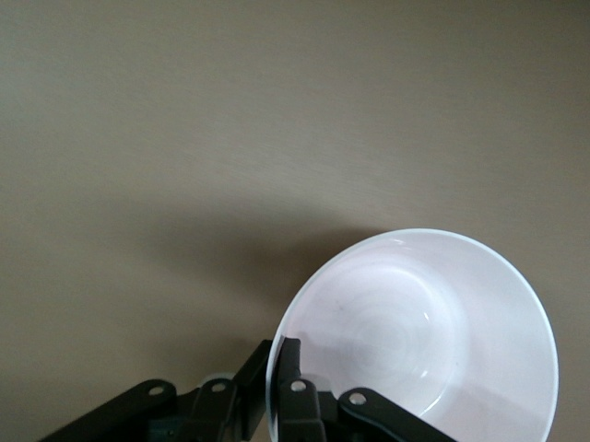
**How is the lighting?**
The lighting is dim and uneven, with a soft shadow on the background and a brighter container interior.

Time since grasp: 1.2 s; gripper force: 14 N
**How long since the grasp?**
1.2 s

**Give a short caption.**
Gripper holding a white container

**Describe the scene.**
A black gripper holds a round white container by its rim, with one finger inside and one outside. The container's open side faces the camera, showing its smooth, empty interior. Behind it is a plain beige-grey surface with a soft dark shadow.

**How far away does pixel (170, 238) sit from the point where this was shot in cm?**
19.1 cm.

